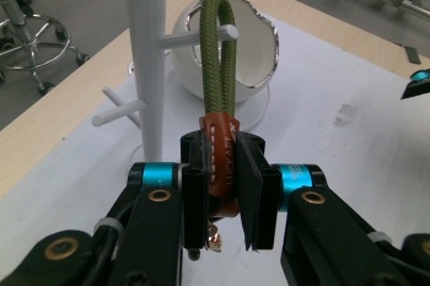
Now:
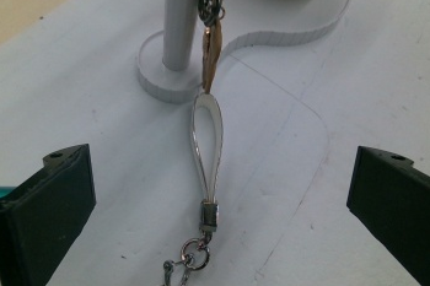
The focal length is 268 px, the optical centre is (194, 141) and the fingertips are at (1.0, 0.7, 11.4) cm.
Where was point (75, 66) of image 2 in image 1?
[88, 172]
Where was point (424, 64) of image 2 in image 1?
[323, 141]
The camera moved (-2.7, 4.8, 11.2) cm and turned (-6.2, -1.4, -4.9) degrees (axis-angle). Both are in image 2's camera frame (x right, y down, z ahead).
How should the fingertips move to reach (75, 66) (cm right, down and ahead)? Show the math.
In image 1: (88, 172)
Lens distortion: small
With the camera's turn undone = (88, 172) rotated by (6.2, 1.4, 4.9) degrees = (95, 134)
Disparity in y = 134 - 66 = 68 px
Pixels from centre = 134 - 141 = -7 px
Depth = (focal length × move down - pixels from centre × move ahead) / disparity = (268 × 4.8 - (-7) × 11.2) / 68 = (1286.4 - (-78.4)) / 68 = 1364.8 / 68 = 20.1 cm
Right of the camera = (x - centre x) × depth / focal length = (75 - 194) × 20.1 / 268 = -8.9 cm
Down from the camera = (y - centre y) × depth / focal length = (66 - 141) × 20.1 / 268 = -5.6 cm
Offset = (right, down, depth) - fingertips = (-8.9, -5.6, 20.1) - (1.0, 0.7, 11.4) = (-9.9, -6.3, 8.7) cm
Between the fingers? no
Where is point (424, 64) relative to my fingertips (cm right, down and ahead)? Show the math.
In image 1: (323, 141)
Lens distortion: small
With the camera's turn undone = (323, 141) rotated by (6.2, 1.4, 4.9) degrees = (332, 123)
Disparity in x = 332 - 424 = -92 px
Pixels from centre = 332 - 194 = 138 px
Depth = (focal length × move right - pixels from centre × move ahead) / disparity = (268 × (-2.7) - 138 × 11.2) / (-92) = (-723.6 - 1545.6) / (-92) = -2269.2 / (-92) = 24.7 cm
Right of the camera ≈ 21.5 cm
Down from the camera ≈ -7.2 cm
Offset = (right, down, depth) - fingertips = (21.5, -7.2, 24.7) - (1.0, 0.7, 11.4) = (20.5, -7.9, 13.3) cm
Between the fingers? no
